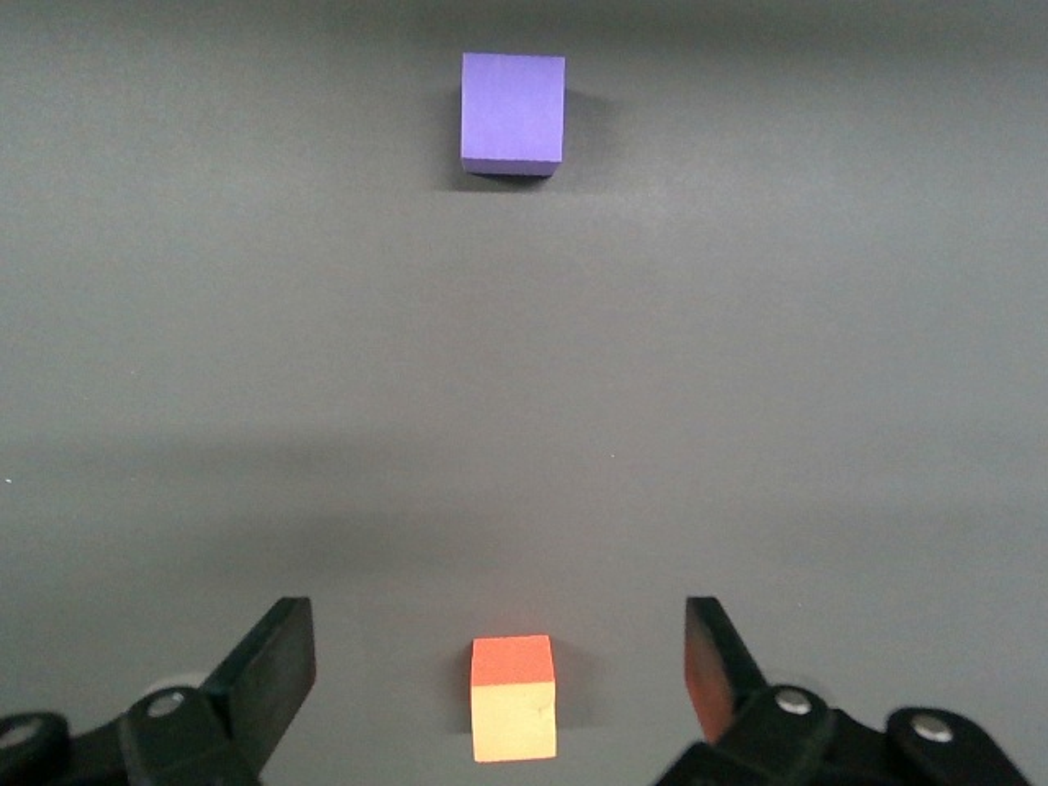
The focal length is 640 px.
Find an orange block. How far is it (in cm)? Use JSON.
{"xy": [511, 680], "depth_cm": 45.4}
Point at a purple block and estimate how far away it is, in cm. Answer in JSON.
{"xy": [511, 90], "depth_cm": 37.8}
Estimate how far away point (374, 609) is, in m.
0.497
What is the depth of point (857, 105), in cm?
44.5
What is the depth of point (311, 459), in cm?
47.2
